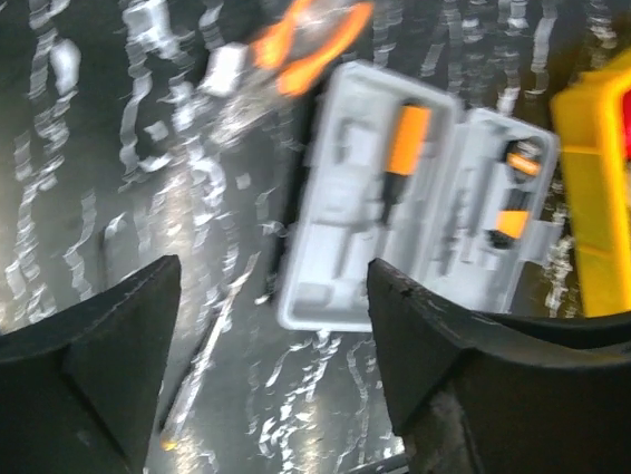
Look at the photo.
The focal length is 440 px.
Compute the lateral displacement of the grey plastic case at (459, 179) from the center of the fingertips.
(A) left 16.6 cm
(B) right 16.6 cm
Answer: B
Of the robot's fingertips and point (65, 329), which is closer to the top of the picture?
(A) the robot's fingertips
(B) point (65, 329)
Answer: A
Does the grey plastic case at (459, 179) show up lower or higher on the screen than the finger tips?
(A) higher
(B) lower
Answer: A
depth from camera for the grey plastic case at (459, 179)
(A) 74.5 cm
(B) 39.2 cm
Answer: B
